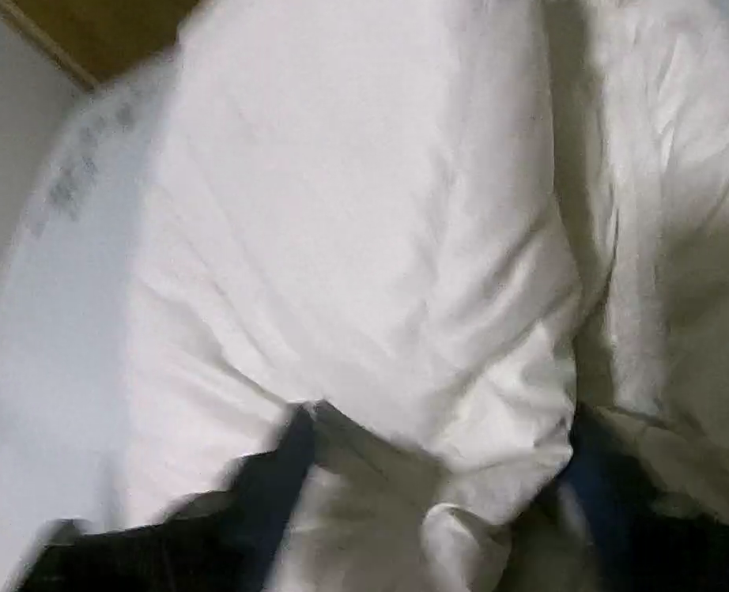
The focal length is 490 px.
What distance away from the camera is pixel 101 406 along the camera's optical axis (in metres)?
0.343

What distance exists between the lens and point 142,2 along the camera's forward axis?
0.942 meters

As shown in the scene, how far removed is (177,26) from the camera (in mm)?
1053

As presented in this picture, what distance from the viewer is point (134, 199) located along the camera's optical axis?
456 mm

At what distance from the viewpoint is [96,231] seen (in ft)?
1.552

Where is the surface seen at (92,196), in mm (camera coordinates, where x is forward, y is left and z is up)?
(523, 338, 118)

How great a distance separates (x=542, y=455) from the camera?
3.91 inches

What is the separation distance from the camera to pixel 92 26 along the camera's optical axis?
822mm

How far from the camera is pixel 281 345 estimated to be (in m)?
0.162

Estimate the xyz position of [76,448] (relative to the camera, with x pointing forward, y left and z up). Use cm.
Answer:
(34.7, 25.0, -12.7)

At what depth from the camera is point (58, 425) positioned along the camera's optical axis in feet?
1.235

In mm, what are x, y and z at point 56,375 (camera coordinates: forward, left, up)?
(406, 307, -77)
